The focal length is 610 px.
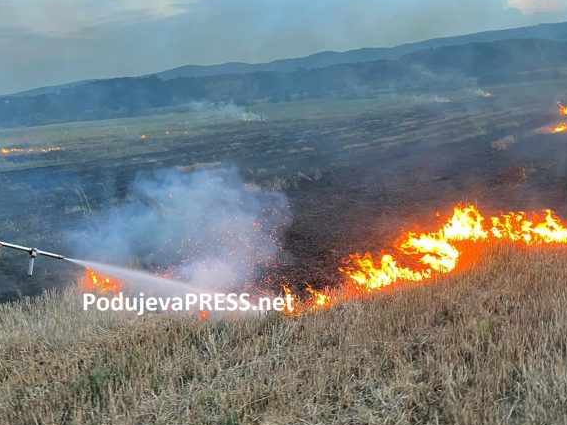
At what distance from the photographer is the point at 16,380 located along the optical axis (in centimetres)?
528

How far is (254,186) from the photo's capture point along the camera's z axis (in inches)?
799

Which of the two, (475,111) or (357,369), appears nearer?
(357,369)

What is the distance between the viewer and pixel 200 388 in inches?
193

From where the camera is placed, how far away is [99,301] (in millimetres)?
8366

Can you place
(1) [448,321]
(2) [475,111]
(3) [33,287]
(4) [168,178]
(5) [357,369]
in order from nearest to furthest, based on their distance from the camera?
1. (5) [357,369]
2. (1) [448,321]
3. (3) [33,287]
4. (4) [168,178]
5. (2) [475,111]

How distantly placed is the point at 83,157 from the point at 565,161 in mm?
27713

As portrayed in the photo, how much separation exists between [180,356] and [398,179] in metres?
16.1

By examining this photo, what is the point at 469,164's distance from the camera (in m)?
23.6

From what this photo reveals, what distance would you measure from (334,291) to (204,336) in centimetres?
245

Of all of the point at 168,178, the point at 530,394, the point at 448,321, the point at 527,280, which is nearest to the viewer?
the point at 530,394

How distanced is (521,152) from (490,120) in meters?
18.1

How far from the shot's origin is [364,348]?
5415 mm

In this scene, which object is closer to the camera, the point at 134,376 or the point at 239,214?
the point at 134,376

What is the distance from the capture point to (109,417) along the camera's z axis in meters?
4.40

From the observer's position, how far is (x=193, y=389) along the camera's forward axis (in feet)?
16.1

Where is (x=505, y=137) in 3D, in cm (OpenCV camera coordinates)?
(1097, -370, 3155)

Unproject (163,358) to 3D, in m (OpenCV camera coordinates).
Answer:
(-1.14, 1.39, 5.67)

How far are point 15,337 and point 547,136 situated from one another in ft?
95.7

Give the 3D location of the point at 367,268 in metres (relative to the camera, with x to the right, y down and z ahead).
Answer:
(1.35, 0.91, 9.96)

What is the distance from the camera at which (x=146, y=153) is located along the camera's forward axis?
3762 centimetres

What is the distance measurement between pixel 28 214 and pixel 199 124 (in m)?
52.6
